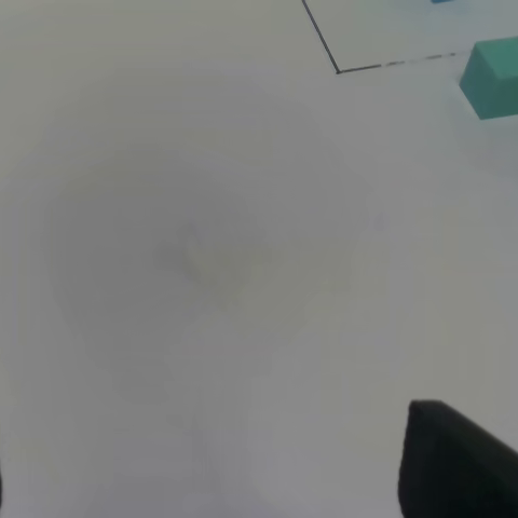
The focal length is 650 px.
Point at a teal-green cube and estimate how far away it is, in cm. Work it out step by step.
Location: (498, 77)
Edge pixels: (493, 40), (493, 118)
Size in the image = 118 − 40 = 78 px
Actual size ≈ 5.6 cm
Depth = focal length × actual size ÷ size in the image = 650 × 5.6 ÷ 78 = 46.7 cm
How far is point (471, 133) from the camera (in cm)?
47.2
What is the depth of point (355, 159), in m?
0.47
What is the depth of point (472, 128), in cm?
47.5
